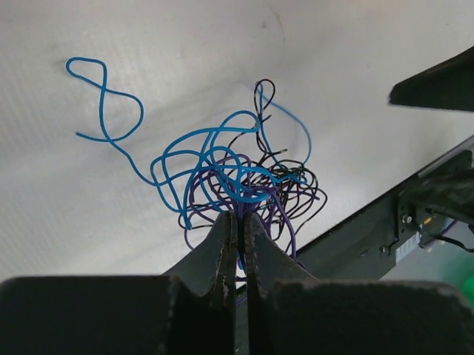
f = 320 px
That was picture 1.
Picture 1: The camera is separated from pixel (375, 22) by 334 millimetres.
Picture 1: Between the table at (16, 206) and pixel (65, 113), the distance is 69 millimetres.
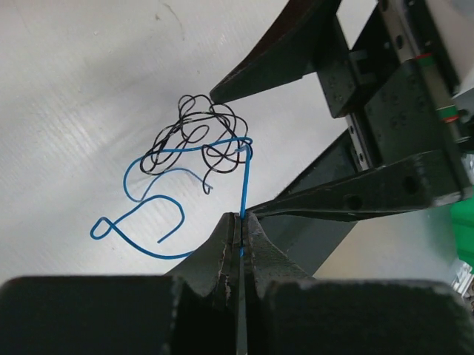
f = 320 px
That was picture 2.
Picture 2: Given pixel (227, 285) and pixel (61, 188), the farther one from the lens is pixel (61, 188).
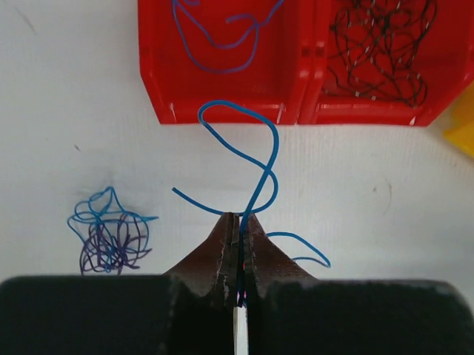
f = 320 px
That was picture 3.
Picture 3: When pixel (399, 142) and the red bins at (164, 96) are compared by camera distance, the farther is pixel (399, 142).
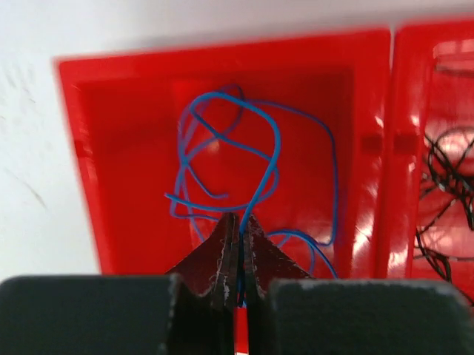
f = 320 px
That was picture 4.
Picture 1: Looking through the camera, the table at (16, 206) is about 210 millimetres away.
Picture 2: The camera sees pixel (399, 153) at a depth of 151 millimetres.
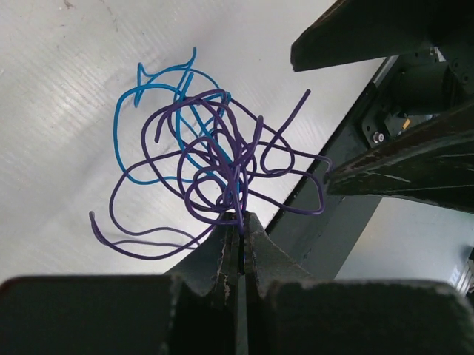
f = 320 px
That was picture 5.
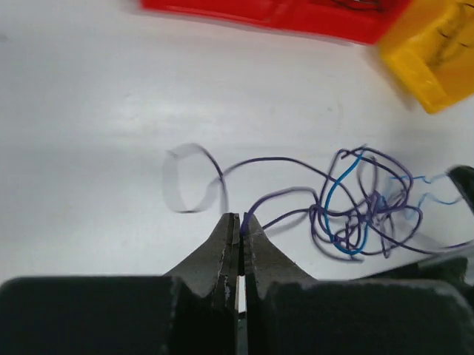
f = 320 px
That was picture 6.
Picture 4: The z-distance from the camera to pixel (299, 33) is 173 millimetres.
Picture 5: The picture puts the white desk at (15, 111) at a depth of 189 millimetres.
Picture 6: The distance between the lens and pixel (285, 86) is 338 millimetres.
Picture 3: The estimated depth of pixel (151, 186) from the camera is 333 millimetres.
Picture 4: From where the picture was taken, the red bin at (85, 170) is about 134 millimetres away.
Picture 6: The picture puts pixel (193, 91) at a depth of 296 millimetres.
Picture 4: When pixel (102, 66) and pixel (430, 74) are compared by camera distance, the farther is pixel (102, 66).
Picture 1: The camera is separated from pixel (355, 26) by 321 millimetres.
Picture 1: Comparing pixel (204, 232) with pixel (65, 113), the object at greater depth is pixel (204, 232).
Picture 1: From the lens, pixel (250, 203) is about 137 millimetres away.
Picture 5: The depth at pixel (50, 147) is 202 millimetres.
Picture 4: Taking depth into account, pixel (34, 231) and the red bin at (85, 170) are 200 millimetres apart.
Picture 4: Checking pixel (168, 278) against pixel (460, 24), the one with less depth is pixel (168, 278).
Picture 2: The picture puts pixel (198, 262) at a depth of 86 millimetres.
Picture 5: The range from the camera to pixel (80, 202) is 216 millimetres.
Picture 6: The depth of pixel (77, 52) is 251 millimetres.
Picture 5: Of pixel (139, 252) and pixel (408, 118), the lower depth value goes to pixel (139, 252).
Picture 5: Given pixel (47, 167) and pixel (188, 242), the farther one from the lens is pixel (188, 242).
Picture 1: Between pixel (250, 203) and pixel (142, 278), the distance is 105 millimetres.
